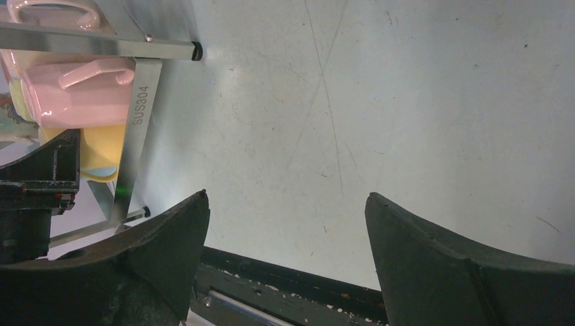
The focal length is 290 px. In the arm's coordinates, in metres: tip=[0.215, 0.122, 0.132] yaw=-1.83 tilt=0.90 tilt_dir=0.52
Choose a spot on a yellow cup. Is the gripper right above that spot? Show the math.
Yellow cup: pixel (100, 138)
Going straight down, the gripper lands at: (388, 150)
Error right in the picture ≈ -0.360 m
Error up in the picture ≈ -0.027 m, after correcting for the viewing angle (in raw pixels, the point is above the landing spot)
Picture right, in the arm's axes = (cos(yaw), sin(yaw)) = (cos(-1.83), sin(-1.83)) = (-0.256, -0.967)
Picture up, in the arm's axes = (-sin(yaw), cos(yaw)) = (0.967, -0.256)
Move = error right · picture right + error up · picture up = -0.360 · (-0.256, -0.967) + (-0.027) · (0.967, -0.256) = (0.066, 0.355) m
New position = tip + move = (0.215, 0.122) + (0.066, 0.355) = (0.281, 0.477) m
Length of the move = √(0.066² + 0.355²) = 0.361 m
Lined up (within 0.02 m)? 0.361 ≥ 0.02, so no
